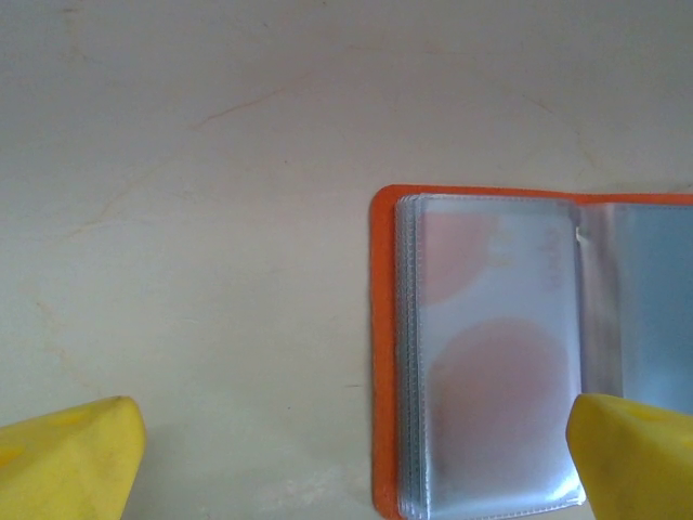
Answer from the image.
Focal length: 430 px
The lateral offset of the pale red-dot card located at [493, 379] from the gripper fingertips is 4.2 cm to the right.
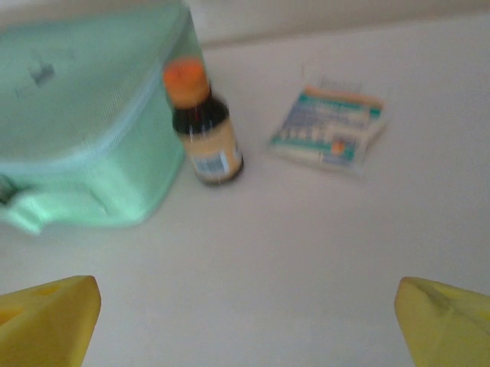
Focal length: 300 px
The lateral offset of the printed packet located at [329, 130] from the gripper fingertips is 7.1 cm to the right.
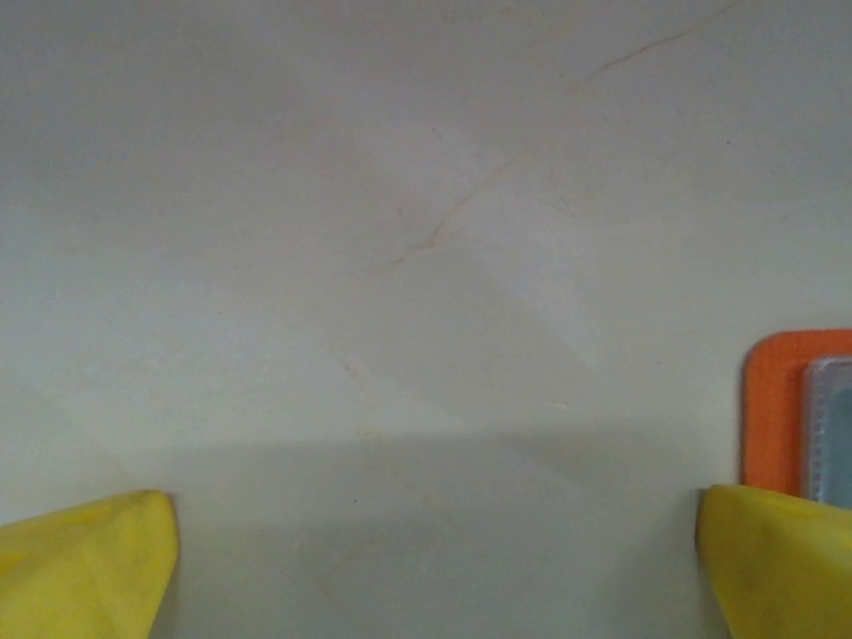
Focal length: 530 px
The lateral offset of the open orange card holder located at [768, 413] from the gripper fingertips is 5.8 cm to the right.
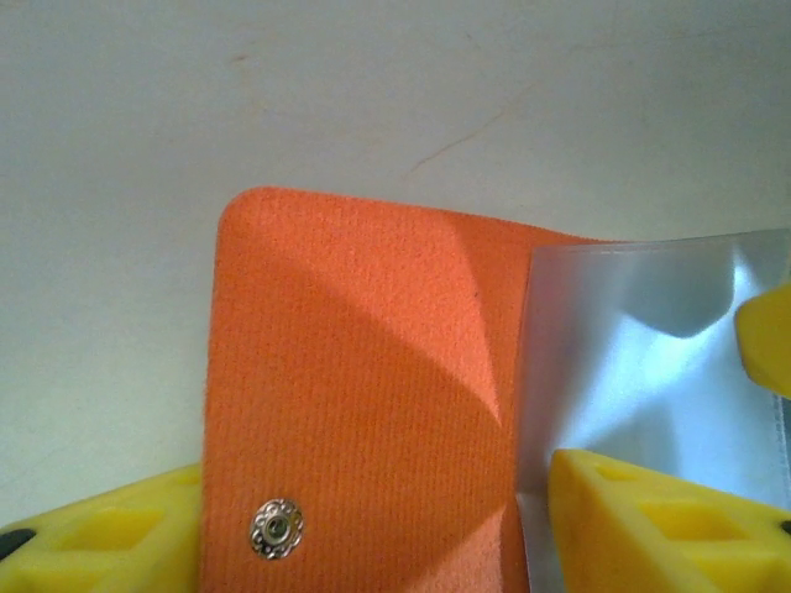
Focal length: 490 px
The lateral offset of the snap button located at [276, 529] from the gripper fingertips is 1.9 cm to the left.
